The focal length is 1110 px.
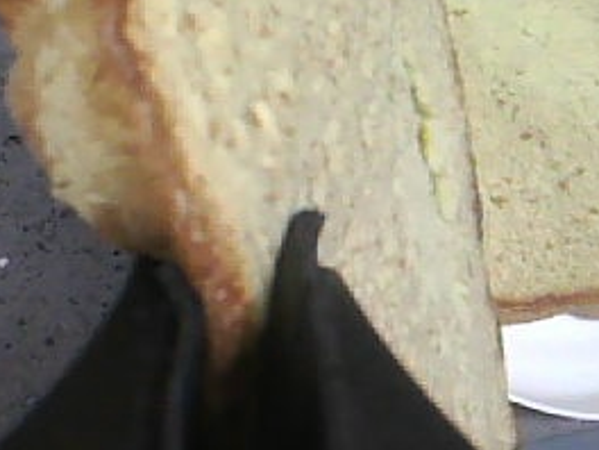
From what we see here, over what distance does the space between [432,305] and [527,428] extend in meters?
0.181

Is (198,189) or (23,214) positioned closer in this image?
(198,189)

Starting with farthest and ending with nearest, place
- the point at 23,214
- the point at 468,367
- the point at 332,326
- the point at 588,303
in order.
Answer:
the point at 588,303, the point at 23,214, the point at 468,367, the point at 332,326

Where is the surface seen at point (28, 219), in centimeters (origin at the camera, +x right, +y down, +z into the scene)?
(-6.9, -0.1, 28.1)

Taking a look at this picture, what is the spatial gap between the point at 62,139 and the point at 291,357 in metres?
0.032

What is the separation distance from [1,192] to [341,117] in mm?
155

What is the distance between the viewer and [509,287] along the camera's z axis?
29.9 cm

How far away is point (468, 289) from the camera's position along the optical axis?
183 millimetres

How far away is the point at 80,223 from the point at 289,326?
0.181m

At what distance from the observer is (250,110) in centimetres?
12.5

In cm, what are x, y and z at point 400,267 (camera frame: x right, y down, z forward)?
(1.4, 0.6, 16.0)

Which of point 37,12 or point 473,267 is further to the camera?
point 473,267

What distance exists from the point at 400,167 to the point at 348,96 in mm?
18

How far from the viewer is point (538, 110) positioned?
0.325m

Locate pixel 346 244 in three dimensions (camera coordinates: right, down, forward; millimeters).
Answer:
(6, 2, 144)

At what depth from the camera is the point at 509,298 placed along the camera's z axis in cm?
29.9

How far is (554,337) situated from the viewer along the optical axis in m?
0.334

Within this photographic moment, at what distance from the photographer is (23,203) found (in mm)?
281

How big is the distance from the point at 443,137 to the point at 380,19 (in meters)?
0.027

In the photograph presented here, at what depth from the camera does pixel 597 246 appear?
0.318 m

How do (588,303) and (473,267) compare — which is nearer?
(473,267)

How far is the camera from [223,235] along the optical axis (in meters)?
0.116

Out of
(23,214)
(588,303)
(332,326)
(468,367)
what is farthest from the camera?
(588,303)
